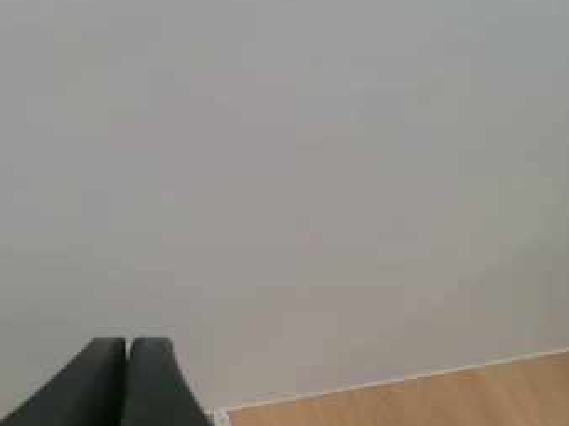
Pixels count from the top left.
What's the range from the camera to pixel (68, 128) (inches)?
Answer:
10.7
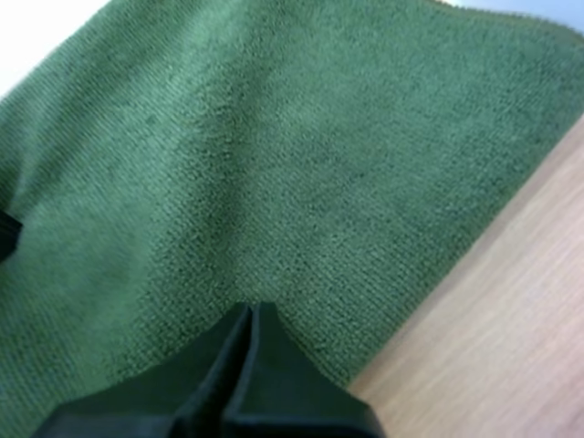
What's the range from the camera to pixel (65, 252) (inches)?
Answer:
5.3
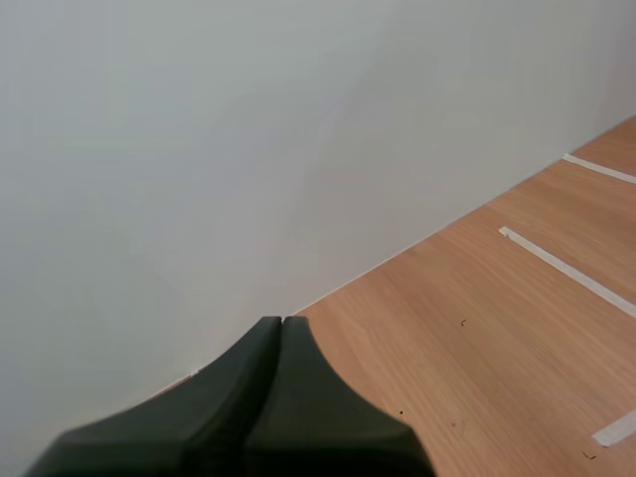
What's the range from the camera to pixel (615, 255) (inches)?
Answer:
17.0
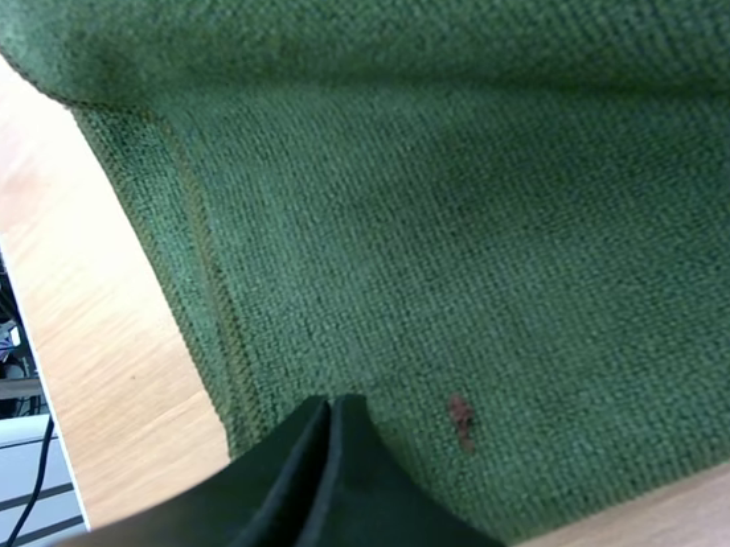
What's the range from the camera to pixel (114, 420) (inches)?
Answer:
6.6
